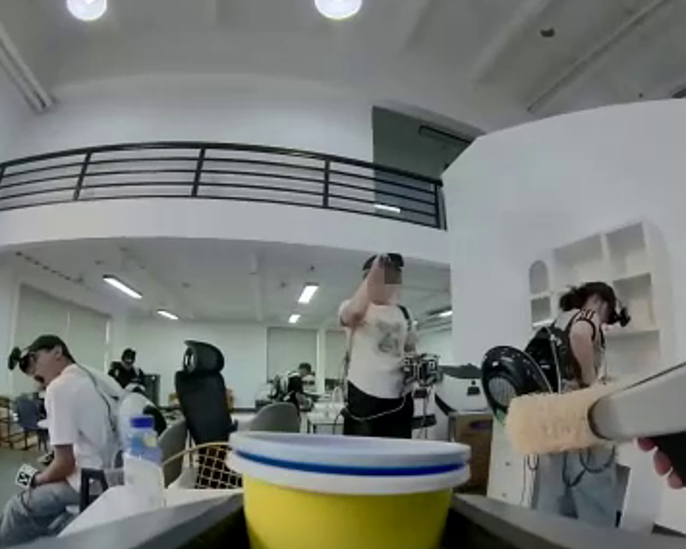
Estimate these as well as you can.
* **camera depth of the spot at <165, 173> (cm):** 334
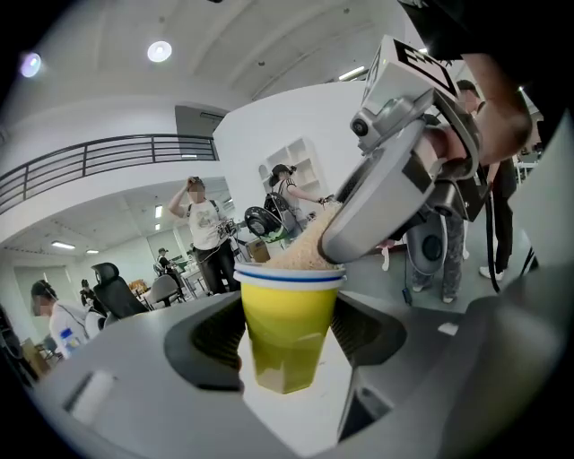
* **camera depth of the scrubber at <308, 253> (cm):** 8
